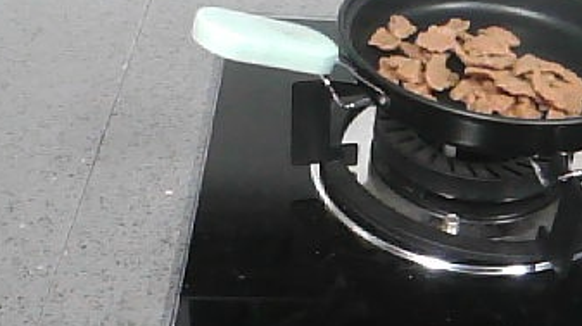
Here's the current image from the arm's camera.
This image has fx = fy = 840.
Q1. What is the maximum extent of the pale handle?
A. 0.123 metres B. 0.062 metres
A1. B.

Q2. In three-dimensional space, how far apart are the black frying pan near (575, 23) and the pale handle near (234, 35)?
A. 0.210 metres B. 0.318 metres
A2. A.

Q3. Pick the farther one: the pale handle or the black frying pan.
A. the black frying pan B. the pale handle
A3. A.

